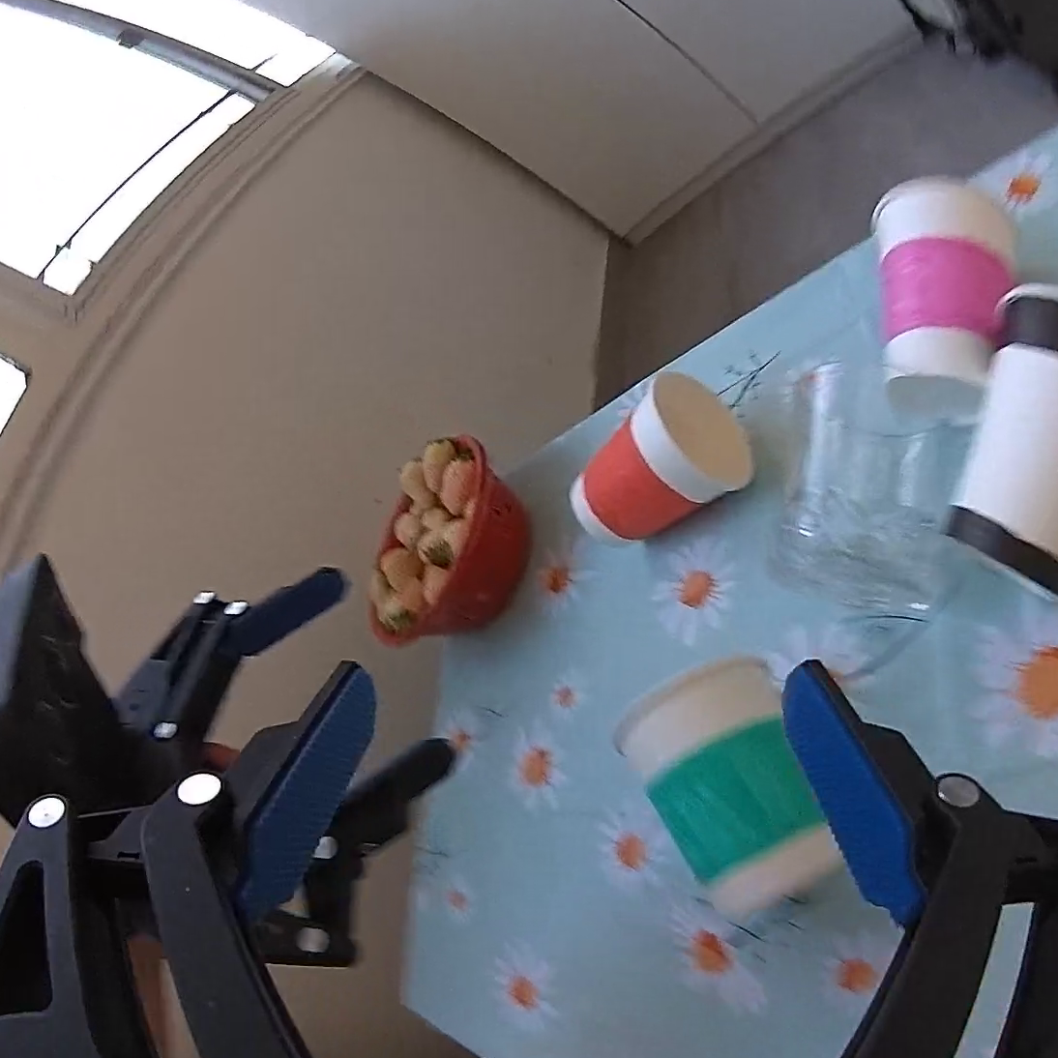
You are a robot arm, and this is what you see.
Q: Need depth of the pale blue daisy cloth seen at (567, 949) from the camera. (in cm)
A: Maybe 28.0 centimeters.
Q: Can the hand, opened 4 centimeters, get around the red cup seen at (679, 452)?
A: Nope.
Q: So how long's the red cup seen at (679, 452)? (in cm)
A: About 10.4 centimeters.
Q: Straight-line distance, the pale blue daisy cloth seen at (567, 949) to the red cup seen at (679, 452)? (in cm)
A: Close to 29.0 centimeters.
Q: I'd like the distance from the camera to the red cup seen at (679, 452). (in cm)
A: I'd say 29.4 centimeters.
